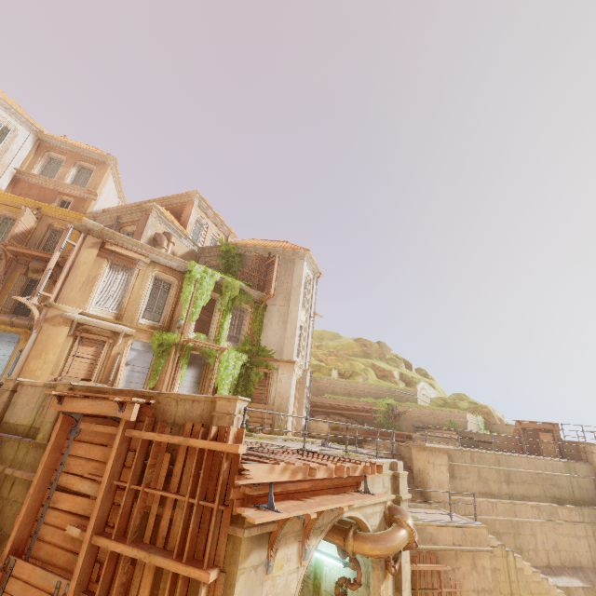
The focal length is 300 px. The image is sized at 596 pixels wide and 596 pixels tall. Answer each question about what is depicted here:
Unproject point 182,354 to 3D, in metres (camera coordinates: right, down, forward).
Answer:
(-6.46, 3.16, 16.73)

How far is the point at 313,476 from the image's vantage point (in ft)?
19.2

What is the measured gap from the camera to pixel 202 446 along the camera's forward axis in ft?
18.7

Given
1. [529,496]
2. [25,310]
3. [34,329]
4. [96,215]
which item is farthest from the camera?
[96,215]

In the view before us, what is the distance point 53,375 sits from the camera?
13.2 m

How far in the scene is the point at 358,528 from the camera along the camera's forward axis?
341 inches

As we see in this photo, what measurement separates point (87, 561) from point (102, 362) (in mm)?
10772

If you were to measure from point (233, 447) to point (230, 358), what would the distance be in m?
13.4

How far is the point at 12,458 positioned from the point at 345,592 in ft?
32.8

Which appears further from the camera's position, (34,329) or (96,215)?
(96,215)

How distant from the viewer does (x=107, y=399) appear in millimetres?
7555

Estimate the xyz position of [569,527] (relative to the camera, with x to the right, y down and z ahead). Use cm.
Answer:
(1369, 1157, 1502)

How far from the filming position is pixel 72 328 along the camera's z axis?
1385 centimetres

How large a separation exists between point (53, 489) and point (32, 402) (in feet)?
9.87

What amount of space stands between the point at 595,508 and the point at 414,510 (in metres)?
11.6

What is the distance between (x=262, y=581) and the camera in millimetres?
5324

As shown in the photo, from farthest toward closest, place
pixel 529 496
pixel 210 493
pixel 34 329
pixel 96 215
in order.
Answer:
pixel 96 215, pixel 529 496, pixel 34 329, pixel 210 493

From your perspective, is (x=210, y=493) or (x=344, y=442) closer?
(x=210, y=493)

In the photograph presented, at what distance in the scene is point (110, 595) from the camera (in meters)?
5.41

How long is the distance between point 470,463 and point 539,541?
4514 mm

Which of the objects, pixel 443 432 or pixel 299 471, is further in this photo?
pixel 443 432

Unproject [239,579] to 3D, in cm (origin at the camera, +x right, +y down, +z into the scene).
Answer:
(-98, 473, 500)

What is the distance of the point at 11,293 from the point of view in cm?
1869
